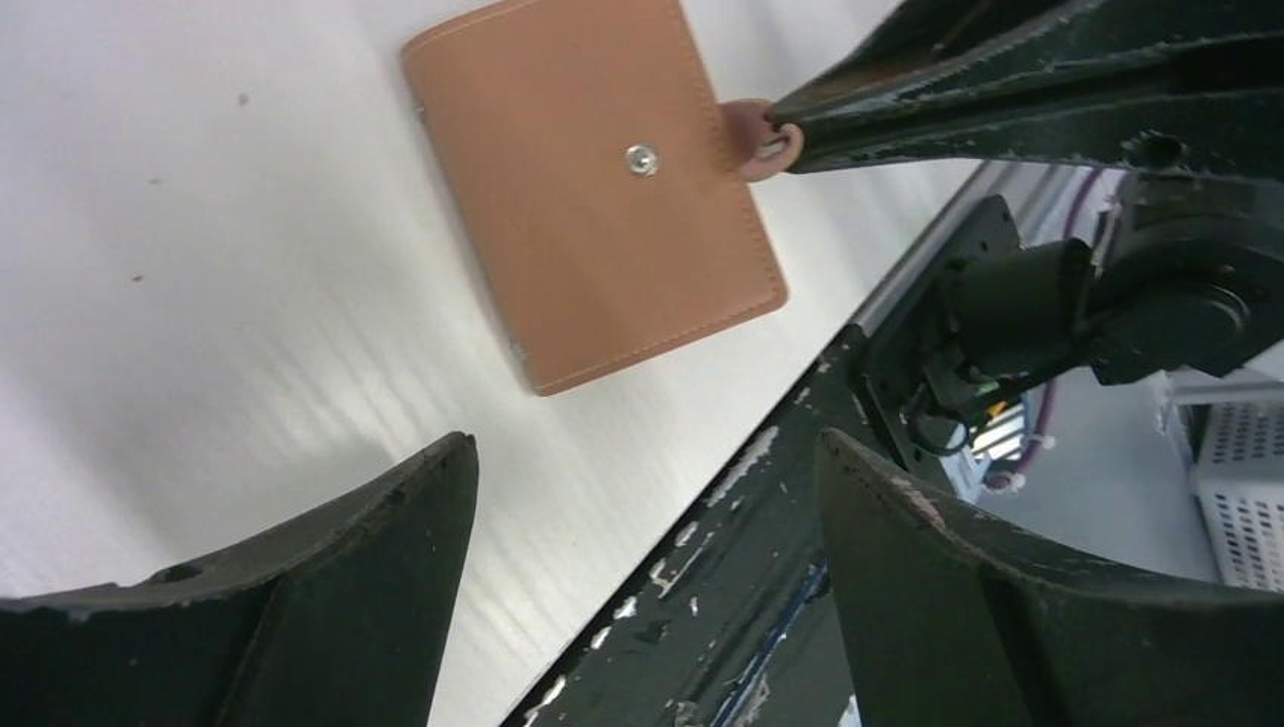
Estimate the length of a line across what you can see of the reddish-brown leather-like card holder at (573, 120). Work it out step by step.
Actual span ≈ 7.7 cm
Opposite edges: (465, 222), (724, 121)
Span in the image = √((724 − 465)² + (222 − 121)²) = 278 px
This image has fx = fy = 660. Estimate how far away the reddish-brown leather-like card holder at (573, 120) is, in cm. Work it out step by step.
Depth = focal length × actual span ÷ span in the image = 660 × 7.7 ÷ 278 = 18.3 cm
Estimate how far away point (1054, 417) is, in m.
0.428
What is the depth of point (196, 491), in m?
0.146
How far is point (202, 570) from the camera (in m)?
0.076
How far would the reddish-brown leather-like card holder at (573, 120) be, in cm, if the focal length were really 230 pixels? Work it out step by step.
Depth = focal length × actual span ÷ span in the image = 230 × 7.7 ÷ 278 = 6.4 cm
